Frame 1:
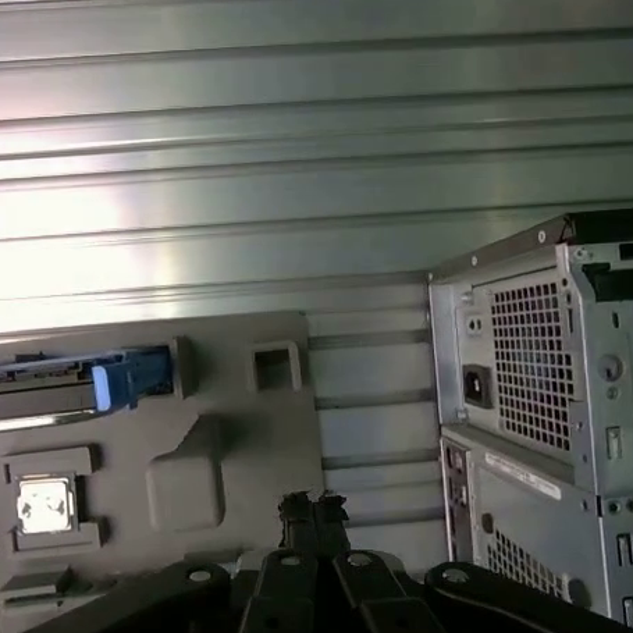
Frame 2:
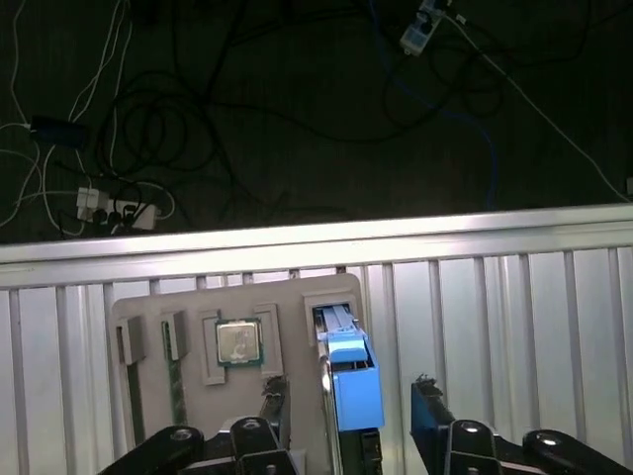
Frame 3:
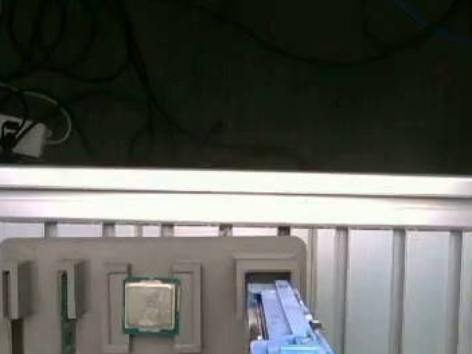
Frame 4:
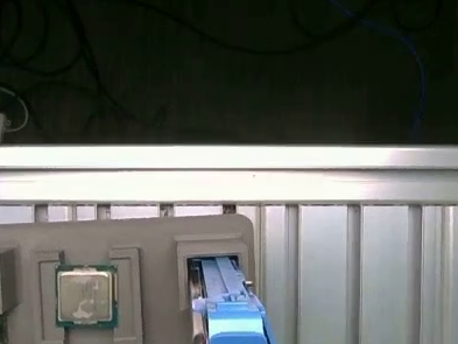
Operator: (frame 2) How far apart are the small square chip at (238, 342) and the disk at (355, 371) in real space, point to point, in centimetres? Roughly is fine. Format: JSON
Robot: {"result_cm": 16}
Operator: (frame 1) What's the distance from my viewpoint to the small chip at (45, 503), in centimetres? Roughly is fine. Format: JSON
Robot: {"result_cm": 33}
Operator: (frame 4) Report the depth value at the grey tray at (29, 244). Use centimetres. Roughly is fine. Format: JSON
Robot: {"result_cm": 28}
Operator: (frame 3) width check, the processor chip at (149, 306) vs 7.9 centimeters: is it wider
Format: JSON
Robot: {"result": false}
